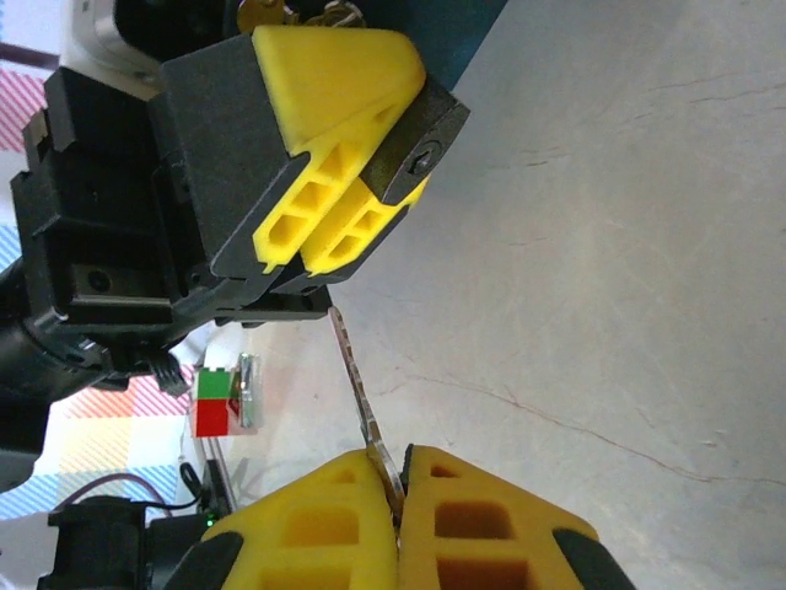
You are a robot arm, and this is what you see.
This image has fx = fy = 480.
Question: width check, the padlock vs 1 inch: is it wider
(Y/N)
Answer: N

